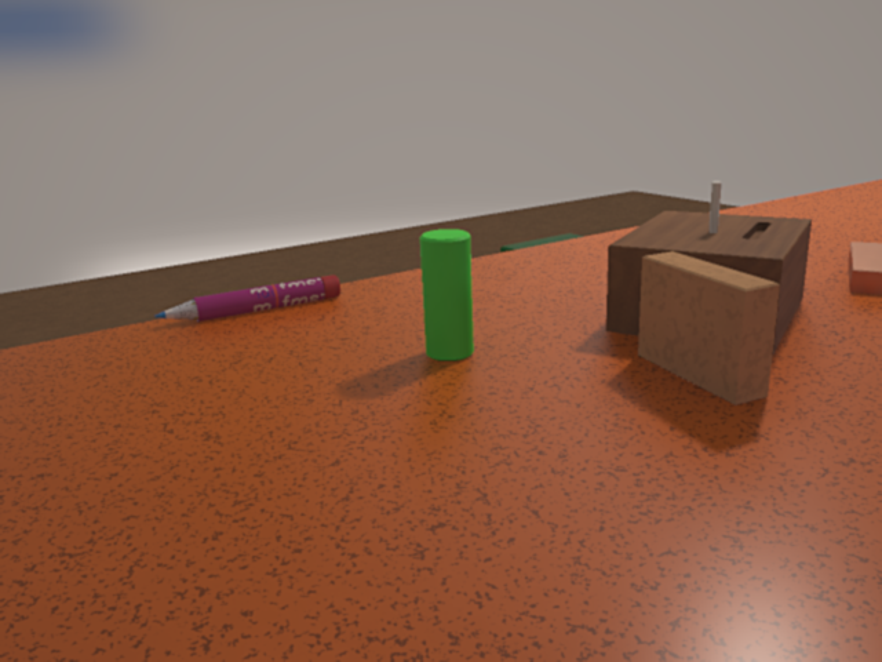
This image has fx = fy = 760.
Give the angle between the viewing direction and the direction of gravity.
Approximately 71 degrees

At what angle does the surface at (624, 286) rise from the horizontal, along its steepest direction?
Approximately 90 degrees

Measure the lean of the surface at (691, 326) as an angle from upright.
Approximately 0 degrees

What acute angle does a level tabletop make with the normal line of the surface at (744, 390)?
Approximately 0 degrees

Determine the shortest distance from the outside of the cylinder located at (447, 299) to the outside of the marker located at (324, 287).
Approximately 4 inches

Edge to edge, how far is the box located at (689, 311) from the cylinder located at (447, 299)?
Approximately 3 inches

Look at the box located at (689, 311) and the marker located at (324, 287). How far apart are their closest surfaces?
Approximately 8 inches

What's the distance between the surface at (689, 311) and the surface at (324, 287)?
Approximately 9 inches

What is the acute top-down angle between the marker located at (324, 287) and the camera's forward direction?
Approximately 64 degrees

